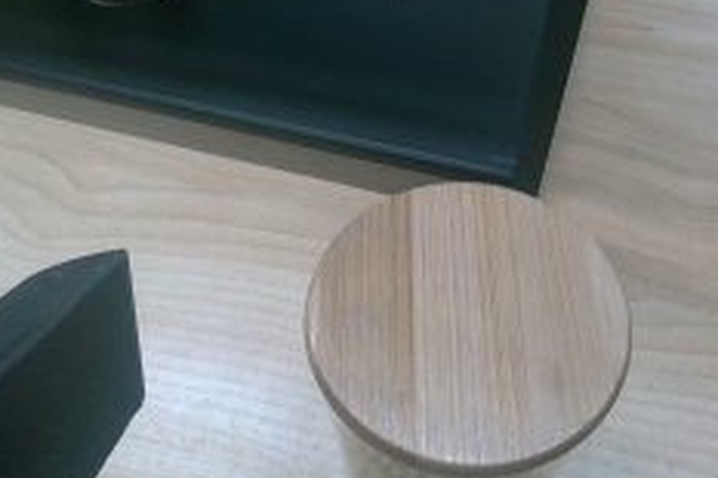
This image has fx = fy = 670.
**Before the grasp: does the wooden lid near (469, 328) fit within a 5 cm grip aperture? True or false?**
False

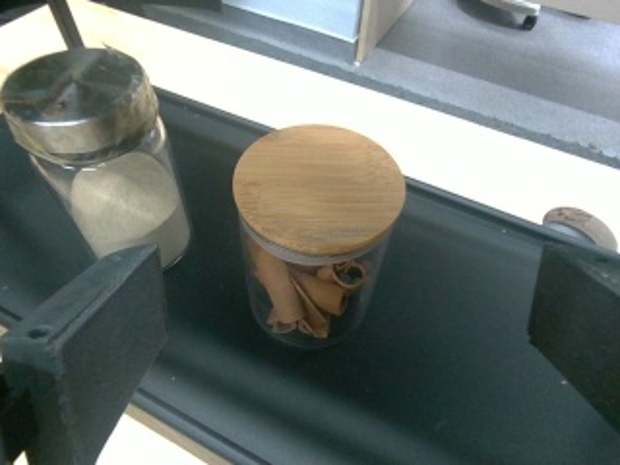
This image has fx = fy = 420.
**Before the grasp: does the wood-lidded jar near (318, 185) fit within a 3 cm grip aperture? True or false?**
False

